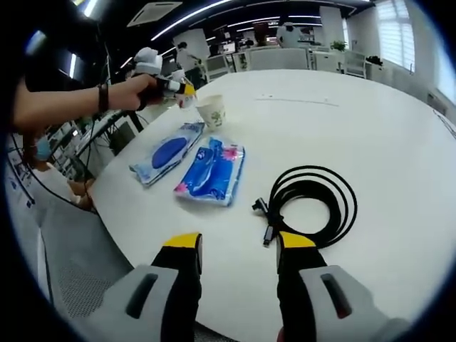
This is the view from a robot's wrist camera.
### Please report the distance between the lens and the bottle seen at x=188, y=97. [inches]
The depth is 14.4 inches.

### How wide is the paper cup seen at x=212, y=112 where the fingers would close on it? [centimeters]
Close to 6.1 centimeters.

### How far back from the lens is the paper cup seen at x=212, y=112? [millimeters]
Approximately 340 millimeters.

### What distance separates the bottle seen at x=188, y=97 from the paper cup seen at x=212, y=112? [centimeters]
Roughly 9.9 centimeters.

